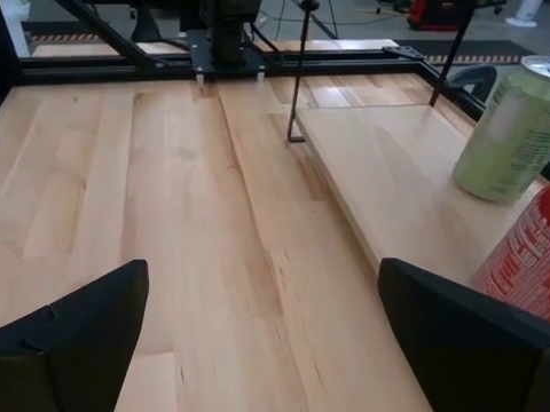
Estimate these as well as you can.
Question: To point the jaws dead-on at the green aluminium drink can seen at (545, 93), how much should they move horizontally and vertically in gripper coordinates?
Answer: right 23.7cm and up 3.9cm

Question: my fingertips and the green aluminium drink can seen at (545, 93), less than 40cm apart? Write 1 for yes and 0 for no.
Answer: 1

